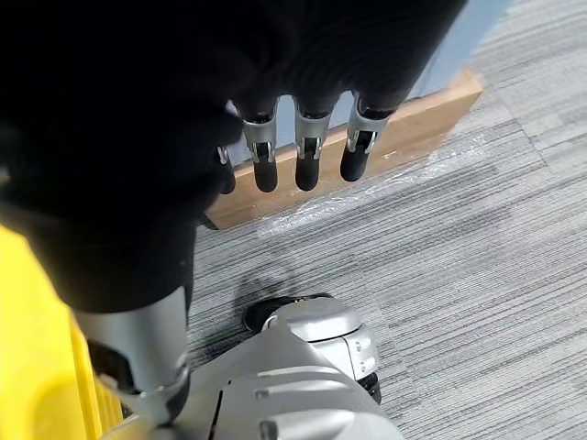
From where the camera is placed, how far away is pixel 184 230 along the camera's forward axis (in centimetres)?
6.5

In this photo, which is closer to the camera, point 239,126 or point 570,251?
point 239,126

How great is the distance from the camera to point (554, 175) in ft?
1.849

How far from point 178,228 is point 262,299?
48.6 centimetres

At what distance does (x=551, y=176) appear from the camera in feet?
1.849

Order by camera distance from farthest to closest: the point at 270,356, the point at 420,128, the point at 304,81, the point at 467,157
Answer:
1. the point at 467,157
2. the point at 420,128
3. the point at 270,356
4. the point at 304,81

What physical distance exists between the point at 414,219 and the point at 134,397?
57.4cm

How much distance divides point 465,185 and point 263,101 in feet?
2.006

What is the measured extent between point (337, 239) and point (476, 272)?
0.269m

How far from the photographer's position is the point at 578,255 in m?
0.525

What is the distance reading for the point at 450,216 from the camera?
0.557 meters

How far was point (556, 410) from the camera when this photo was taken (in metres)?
0.477

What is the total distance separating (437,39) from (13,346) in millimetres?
480

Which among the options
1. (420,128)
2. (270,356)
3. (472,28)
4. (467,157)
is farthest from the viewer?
(467,157)

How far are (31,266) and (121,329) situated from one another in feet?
1.350

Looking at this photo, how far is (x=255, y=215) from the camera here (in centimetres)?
55.3

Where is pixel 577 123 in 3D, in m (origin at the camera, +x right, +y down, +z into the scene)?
(0.641, -0.237, 0.589)

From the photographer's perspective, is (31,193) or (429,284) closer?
(31,193)

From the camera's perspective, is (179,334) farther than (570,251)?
No

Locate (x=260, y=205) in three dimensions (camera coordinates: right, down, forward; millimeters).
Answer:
(-46, -47, 510)

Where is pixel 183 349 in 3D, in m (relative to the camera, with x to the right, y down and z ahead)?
(-0.031, 0.036, 0.085)

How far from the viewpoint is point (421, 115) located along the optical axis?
40.1cm

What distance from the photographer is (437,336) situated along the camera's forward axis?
509mm
